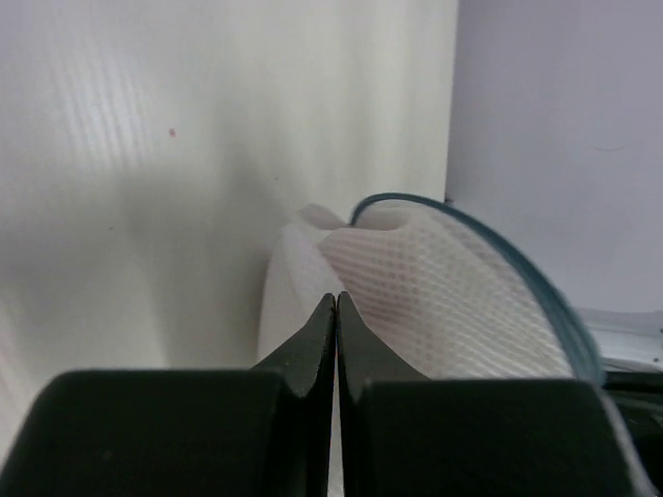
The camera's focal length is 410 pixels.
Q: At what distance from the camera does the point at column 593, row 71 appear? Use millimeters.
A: ~600 millimeters.
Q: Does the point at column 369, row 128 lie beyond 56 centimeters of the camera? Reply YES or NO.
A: NO.
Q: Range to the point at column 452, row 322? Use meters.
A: ~0.146 meters.
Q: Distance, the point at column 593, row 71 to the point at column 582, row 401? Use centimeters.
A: ~72.9 centimeters.
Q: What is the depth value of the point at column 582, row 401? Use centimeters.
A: ~3.2 centimeters.
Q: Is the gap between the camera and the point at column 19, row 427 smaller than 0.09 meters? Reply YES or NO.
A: NO.
